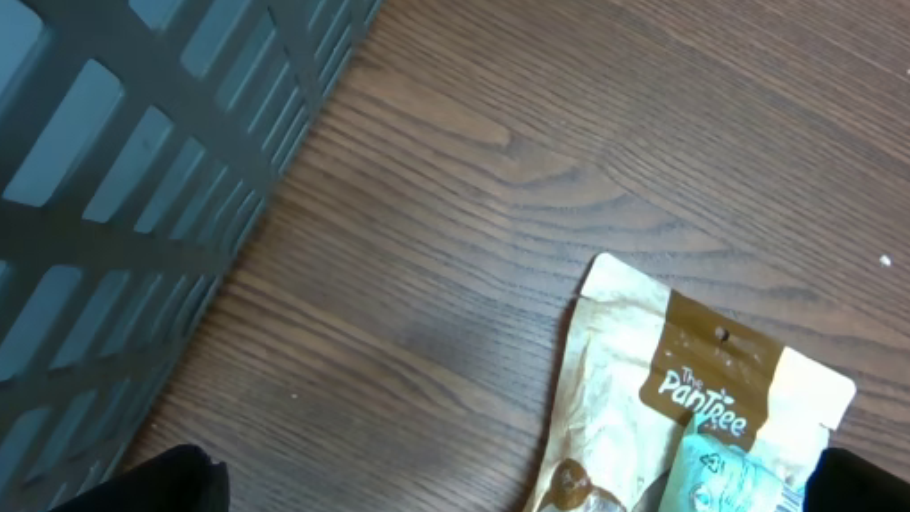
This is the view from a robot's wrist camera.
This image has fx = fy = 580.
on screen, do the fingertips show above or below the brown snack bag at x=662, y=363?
In the picture, the fingertips are below the brown snack bag at x=662, y=363.
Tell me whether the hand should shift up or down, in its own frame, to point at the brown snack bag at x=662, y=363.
Shift down.
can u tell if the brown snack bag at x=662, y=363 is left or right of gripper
right
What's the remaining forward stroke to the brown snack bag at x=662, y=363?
Estimated 16.3 cm.
